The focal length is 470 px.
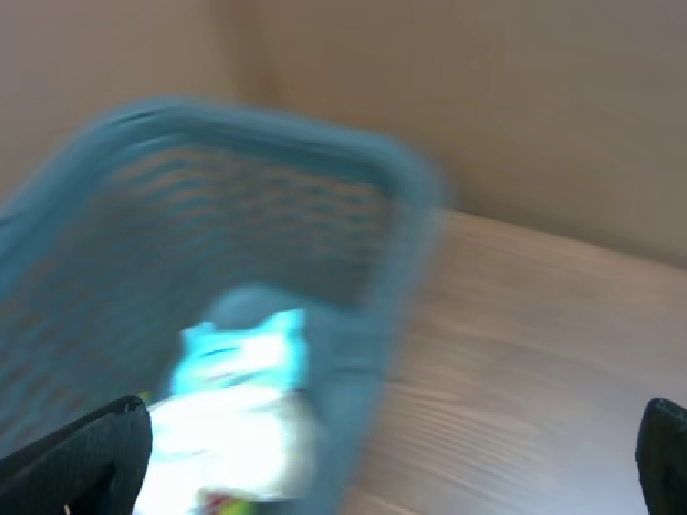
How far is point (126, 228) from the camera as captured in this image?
0.447 m

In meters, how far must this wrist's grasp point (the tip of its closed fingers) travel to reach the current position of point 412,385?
0.446

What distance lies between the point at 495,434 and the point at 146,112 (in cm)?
45.4

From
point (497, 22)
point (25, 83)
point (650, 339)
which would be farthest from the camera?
point (650, 339)

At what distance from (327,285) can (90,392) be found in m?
0.251

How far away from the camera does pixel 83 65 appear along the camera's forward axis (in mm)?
505

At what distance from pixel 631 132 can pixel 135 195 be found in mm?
495

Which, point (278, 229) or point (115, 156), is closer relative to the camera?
point (115, 156)

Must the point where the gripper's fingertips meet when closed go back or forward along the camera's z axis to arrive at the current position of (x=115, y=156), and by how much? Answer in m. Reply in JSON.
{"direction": "forward", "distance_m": 0.316}

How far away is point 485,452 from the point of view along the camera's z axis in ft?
1.534

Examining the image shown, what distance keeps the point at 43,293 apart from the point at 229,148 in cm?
19.1

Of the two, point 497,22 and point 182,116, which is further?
point 497,22

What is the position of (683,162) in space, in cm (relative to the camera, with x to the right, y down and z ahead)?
(35.9, -10.1, 45.6)

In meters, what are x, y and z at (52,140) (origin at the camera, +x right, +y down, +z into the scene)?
(-0.299, -0.120, 0.508)

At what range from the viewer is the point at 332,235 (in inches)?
17.90

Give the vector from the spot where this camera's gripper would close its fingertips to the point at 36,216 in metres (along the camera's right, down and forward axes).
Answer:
(-0.238, -0.065, 0.276)

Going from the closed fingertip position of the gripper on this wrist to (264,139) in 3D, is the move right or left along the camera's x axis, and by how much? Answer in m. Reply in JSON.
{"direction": "left", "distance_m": 0.072}

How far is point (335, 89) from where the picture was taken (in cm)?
59.8

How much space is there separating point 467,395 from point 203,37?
0.544 metres

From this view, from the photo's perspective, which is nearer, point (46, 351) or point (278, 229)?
point (46, 351)

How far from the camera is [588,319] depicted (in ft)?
1.734

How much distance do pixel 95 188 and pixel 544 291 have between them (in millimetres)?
491

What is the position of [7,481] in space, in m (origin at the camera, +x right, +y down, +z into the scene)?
(-0.046, 0.031, 0.068)

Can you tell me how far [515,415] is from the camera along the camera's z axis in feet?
1.584

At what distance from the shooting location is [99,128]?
403 mm

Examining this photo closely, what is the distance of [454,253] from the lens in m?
0.612

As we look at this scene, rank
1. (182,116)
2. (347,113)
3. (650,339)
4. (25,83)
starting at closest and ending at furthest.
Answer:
(182,116)
(25,83)
(650,339)
(347,113)
